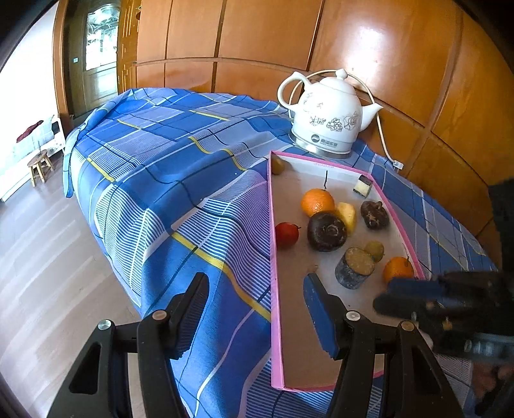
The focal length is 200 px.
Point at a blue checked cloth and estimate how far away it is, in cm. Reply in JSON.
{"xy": [164, 170], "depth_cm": 26.5}
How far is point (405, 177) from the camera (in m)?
0.458
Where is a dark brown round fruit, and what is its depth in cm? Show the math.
Position in the image: (327, 234)
Edges: (317, 212), (334, 249)
Size in the image = √((334 − 317)² + (249 − 212)²) = 41 px
Actual size ≈ 4.3 cm
Depth = focal length × actual size ÷ size in the image = 200 × 4.3 ÷ 41 = 21.0 cm
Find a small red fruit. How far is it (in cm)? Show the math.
Position in the image: (286, 232)
Edges: (287, 222), (287, 248)
Size in the image = 248 − 222 = 26 px
Actual size ≈ 2.5 cm
Depth = focal length × actual size ÷ size in the image = 200 × 2.5 ÷ 26 = 19.2 cm
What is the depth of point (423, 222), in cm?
30.6
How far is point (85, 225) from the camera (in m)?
0.806
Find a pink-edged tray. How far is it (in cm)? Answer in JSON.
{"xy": [300, 366], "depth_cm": 12.5}
